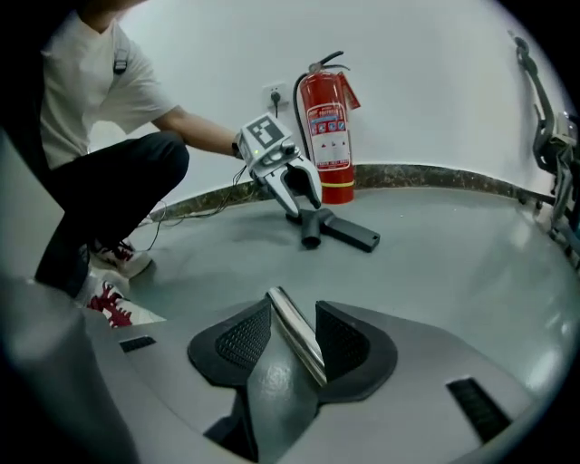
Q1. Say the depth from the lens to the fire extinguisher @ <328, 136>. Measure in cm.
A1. 34.0 cm

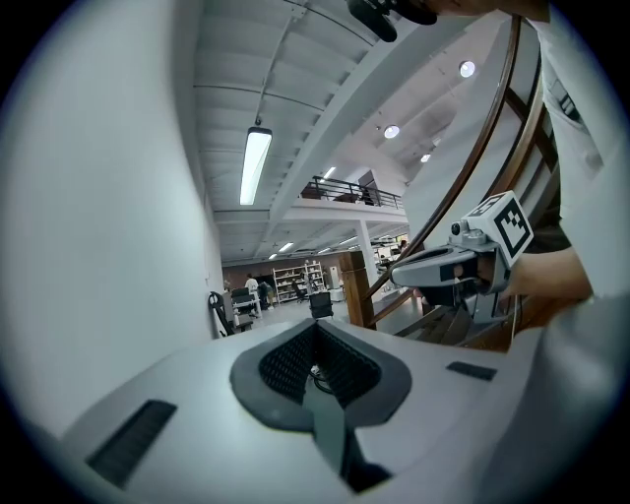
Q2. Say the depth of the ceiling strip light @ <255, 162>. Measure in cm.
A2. 121.4 cm

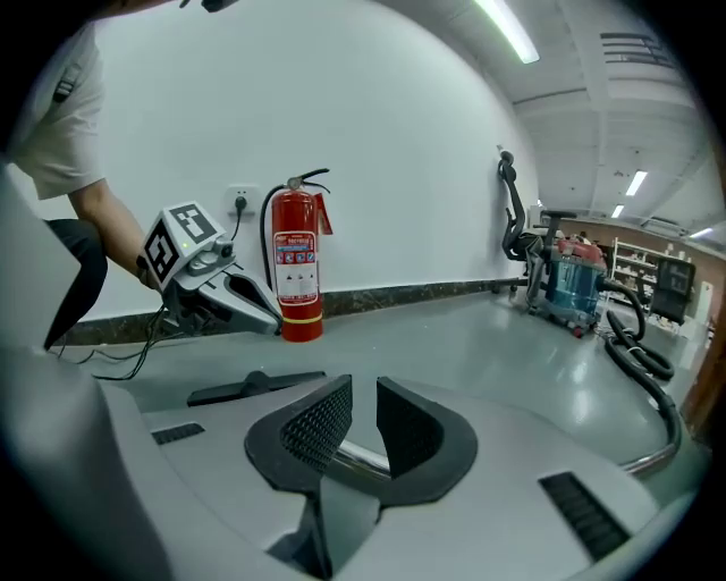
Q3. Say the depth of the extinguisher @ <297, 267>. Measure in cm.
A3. 42.8 cm

